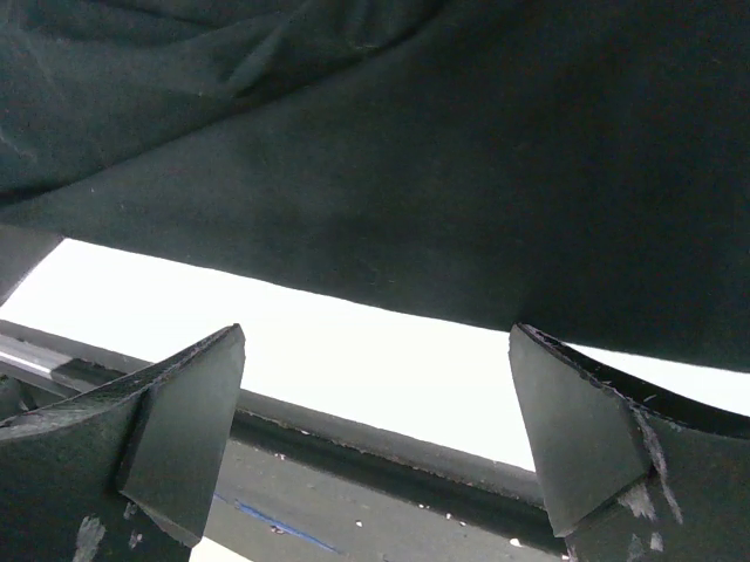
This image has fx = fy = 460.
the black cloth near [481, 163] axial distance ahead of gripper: 3.7 cm
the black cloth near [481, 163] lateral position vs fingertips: right 3.2 cm
